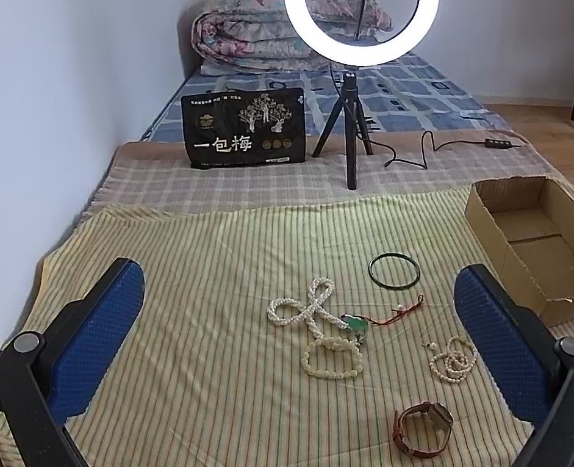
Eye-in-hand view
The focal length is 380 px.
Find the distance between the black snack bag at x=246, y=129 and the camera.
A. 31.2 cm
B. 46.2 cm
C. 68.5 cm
C. 68.5 cm
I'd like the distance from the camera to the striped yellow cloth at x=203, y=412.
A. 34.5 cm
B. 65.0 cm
A. 34.5 cm
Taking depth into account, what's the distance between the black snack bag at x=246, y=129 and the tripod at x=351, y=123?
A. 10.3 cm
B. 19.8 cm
B. 19.8 cm
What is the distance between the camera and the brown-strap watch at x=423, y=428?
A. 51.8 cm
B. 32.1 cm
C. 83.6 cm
B. 32.1 cm
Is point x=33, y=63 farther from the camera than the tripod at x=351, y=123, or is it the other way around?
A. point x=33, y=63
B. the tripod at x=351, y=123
B. the tripod at x=351, y=123
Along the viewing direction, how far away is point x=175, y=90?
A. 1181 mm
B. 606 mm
A. 1181 mm
